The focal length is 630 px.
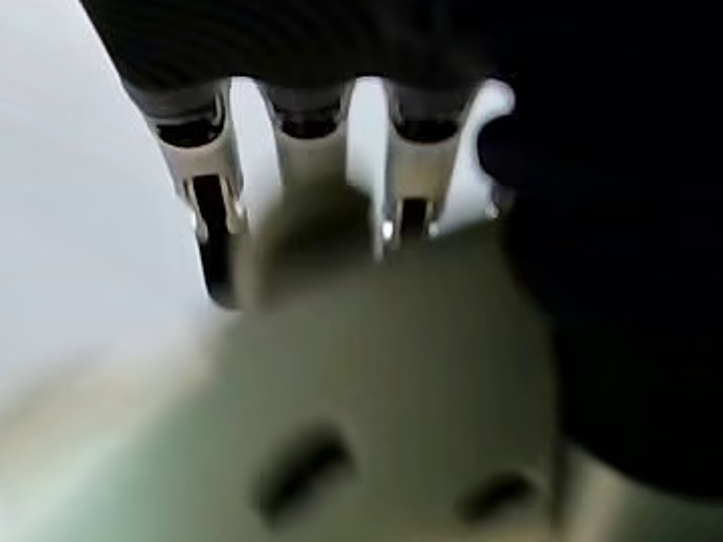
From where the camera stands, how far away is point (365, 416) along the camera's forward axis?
0.344 feet

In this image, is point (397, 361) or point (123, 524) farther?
point (123, 524)

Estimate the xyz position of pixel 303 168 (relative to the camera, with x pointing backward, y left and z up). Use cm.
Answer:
(-13.4, 1.2, 2.0)

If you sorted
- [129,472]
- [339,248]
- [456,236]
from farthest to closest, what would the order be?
[339,248] > [129,472] > [456,236]

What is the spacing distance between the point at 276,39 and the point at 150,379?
64 mm

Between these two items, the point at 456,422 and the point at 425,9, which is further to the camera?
the point at 456,422

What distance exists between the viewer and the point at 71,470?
0.12 metres

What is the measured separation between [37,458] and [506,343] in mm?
103

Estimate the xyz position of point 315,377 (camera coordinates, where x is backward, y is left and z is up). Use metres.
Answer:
(-0.103, 0.008, -0.018)

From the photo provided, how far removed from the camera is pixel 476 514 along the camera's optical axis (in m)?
0.11

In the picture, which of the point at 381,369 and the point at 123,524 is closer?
the point at 381,369

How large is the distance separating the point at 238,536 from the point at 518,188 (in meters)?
0.08

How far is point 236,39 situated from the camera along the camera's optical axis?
80 mm

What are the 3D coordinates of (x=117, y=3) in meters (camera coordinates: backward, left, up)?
(-0.078, 0.027, 0.029)

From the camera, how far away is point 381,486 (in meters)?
0.11

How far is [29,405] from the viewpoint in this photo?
18.7cm

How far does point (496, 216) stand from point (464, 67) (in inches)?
1.09

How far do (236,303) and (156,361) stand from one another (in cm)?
5.8

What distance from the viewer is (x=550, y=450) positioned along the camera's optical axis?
0.319 ft

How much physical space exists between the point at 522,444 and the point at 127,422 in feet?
0.23

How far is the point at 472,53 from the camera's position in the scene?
70 mm

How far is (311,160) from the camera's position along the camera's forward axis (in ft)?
0.43

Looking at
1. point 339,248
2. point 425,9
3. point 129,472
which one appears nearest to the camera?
point 425,9
